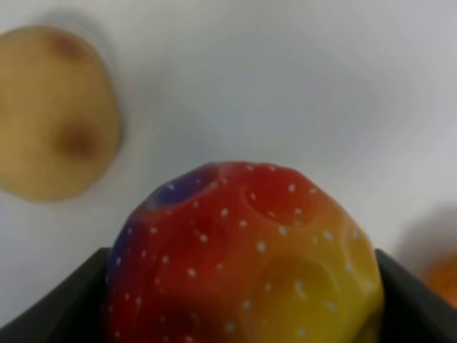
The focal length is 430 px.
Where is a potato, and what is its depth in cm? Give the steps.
Position in the image: (59, 108)
Opposite edges: (59, 29), (59, 199)
Span in pixels = 199 - 29 = 170 px
Real span ~ 7.1 cm
Distance from the camera = focal length * real span / span in pixels = 430 * 7.1 / 170 = 18.0 cm
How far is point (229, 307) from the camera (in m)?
0.078
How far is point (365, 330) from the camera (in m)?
0.085
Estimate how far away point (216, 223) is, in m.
0.087
